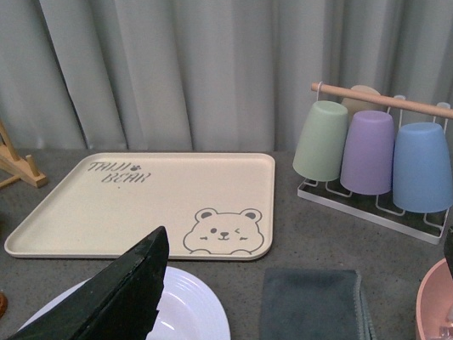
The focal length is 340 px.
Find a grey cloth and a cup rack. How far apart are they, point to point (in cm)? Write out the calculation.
Grey cloth: pixel (310, 313), depth ≈ 37.3 cm
Cup rack: pixel (371, 213), depth ≈ 51.6 cm
Gap across the image ≈ 14.0 cm
Depth gap = 51.6 − 37.3 = 14.3 cm
Total distance = √(gap across the image² + depth gap²) = √(14.0² + 14.3²) = 20.0 cm
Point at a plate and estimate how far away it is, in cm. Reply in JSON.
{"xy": [191, 321], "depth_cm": 35.7}
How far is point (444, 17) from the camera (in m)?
0.57
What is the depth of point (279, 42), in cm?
62.0
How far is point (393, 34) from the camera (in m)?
0.61
